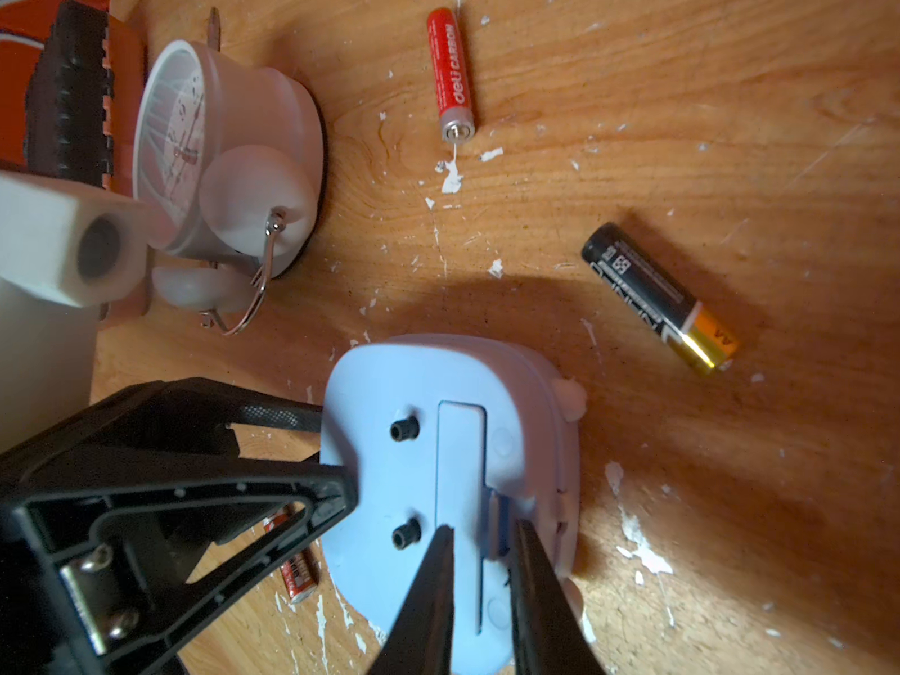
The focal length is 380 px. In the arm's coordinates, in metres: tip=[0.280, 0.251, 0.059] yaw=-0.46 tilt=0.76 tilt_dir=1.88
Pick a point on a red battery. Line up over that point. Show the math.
Red battery: at (446, 40)
Going straight down, the gripper lands at: (498, 536)
Error right in the picture ≈ -0.040 m
Error up in the picture ≈ 0.160 m
Picture right, in the arm's axes = (cos(yaw), sin(yaw)) = (cos(-0.46), sin(-0.46)) = (0.896, -0.444)
Picture up, in the arm's axes = (-sin(yaw), cos(yaw)) = (0.444, 0.896)
Move = error right · picture right + error up · picture up = -0.040 · (0.896, -0.444) + 0.160 · (0.444, 0.896) = (0.035, 0.161) m
New position = tip + move = (0.280, 0.251) + (0.035, 0.161) = (0.315, 0.412) m
Length of the move = √(0.035² + 0.161²) = 0.165 m
Already lined up (within 0.02 m)? 0.165 ≥ 0.02, so no
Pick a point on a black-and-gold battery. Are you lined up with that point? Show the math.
Black-and-gold battery: at (667, 307)
Going straight down, the gripper lands at: (498, 536)
Error right in the picture ≈ 0.038 m
Error up in the picture ≈ 0.057 m
Picture right, in the arm's axes = (cos(yaw), sin(yaw)) = (cos(-0.46), sin(-0.46)) = (0.896, -0.444)
Picture up, in the arm's axes = (-sin(yaw), cos(yaw)) = (0.444, 0.896)
Move = error right · picture right + error up · picture up = 0.038 · (0.896, -0.444) + 0.057 · (0.444, 0.896) = (0.059, 0.034) m
New position = tip + move = (0.280, 0.251) + (0.059, 0.034) = (0.339, 0.285) m
Length of the move = √(0.059² + 0.034²) = 0.068 m
Lined up (within 0.02 m)? 0.068 ≥ 0.02, so no
